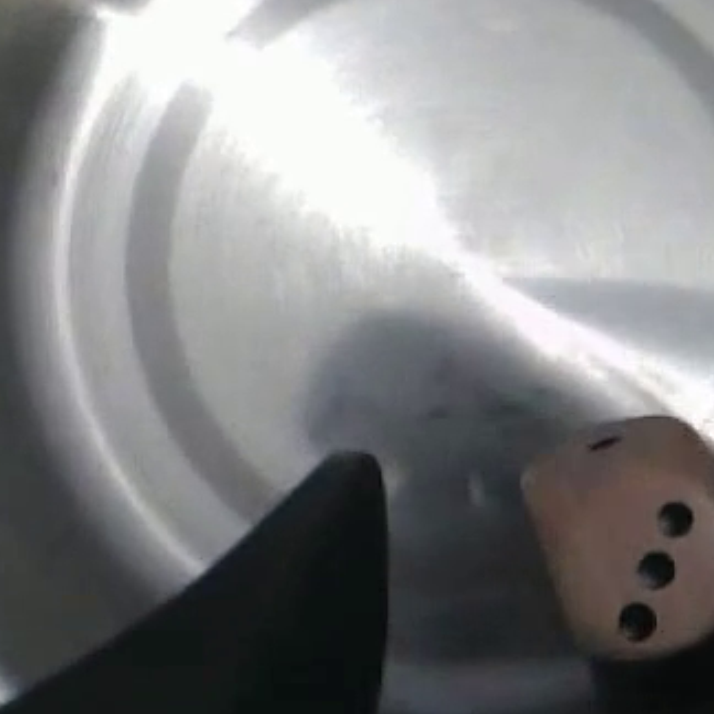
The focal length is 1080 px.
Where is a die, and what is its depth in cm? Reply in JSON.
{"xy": [631, 499], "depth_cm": 16.0}
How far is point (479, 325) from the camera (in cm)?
18.9
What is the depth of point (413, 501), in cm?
18.8
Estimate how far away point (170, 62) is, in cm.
18.8
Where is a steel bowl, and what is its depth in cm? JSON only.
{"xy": [435, 126], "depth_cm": 19.0}
